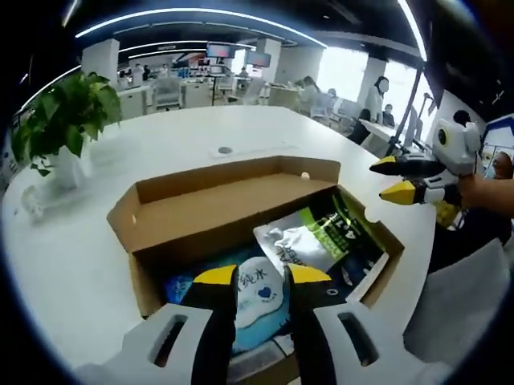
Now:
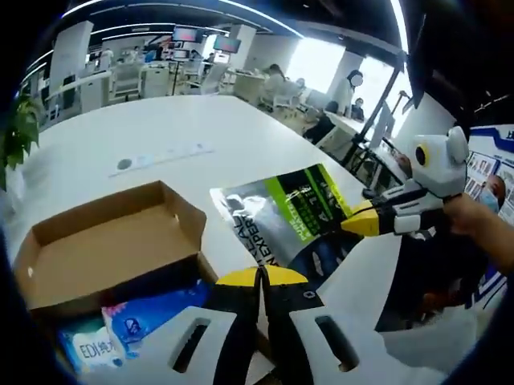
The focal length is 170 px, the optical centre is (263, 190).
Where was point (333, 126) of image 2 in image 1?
[369, 133]
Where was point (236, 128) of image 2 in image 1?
[301, 132]
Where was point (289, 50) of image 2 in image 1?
[315, 60]
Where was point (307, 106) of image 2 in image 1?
[341, 115]
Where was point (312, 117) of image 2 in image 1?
[346, 126]
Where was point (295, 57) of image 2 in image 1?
[322, 67]
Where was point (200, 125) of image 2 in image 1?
[273, 128]
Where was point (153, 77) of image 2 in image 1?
[193, 91]
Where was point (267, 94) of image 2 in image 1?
[304, 105]
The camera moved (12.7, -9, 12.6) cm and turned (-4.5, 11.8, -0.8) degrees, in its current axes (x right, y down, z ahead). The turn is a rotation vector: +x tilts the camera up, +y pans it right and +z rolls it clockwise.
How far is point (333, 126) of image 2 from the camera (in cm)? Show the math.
Match in image 1: (369, 133)
Lens distortion: too large to triangulate
Depth by eye ≈ 207.2 cm
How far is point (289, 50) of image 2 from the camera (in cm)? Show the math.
Match in image 1: (315, 60)
Lens distortion: too large to triangulate
Depth by eye ≈ 401.6 cm
